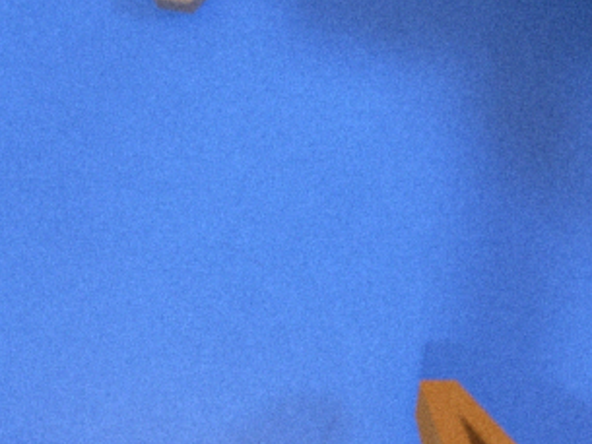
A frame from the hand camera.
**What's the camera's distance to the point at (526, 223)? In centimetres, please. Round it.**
Approximately 14 cm

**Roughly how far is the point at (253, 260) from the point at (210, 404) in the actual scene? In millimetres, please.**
Approximately 22 mm

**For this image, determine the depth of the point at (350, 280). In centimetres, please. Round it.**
Approximately 14 cm

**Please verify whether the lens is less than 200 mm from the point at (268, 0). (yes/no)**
Yes

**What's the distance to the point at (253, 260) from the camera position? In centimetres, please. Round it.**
Approximately 14 cm

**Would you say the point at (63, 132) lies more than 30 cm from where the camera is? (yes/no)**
No

